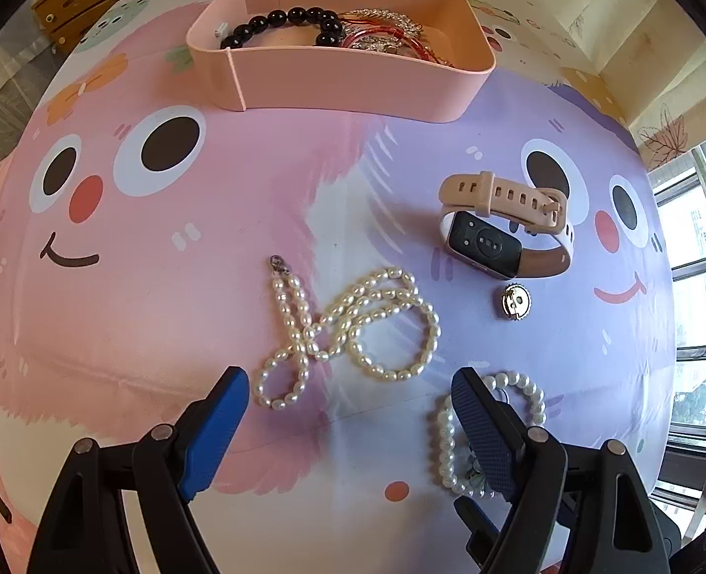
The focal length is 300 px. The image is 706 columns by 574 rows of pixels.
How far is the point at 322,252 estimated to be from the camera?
14.4 cm

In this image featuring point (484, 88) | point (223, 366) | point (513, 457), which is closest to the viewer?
point (513, 457)

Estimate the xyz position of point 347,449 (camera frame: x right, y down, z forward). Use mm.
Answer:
(-2, 77, 130)

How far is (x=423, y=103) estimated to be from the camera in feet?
0.482

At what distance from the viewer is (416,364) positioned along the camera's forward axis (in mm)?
139

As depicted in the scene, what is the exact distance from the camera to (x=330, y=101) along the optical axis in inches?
5.96

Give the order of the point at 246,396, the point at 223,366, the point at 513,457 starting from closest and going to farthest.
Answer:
the point at 513,457 < the point at 246,396 < the point at 223,366

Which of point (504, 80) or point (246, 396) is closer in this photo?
point (246, 396)

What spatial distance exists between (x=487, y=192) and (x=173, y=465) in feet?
0.449

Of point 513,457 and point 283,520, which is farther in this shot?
point 283,520

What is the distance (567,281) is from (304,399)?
16.8cm

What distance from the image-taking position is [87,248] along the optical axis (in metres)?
0.131

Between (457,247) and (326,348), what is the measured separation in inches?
3.11

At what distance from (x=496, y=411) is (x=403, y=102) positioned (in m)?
0.159

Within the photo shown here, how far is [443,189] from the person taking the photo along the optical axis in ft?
0.389

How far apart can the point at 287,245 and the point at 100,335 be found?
0.395 ft

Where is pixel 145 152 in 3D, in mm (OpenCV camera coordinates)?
(-129, -85, 144)

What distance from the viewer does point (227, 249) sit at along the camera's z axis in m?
0.139

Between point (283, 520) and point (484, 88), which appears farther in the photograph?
point (484, 88)

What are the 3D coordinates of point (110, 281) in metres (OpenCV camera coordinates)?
(-0.135, -0.004, 0.130)

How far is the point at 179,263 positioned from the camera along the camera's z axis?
13.6 cm

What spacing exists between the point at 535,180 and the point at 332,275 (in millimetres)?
147

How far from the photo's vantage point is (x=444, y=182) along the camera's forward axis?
0.390ft
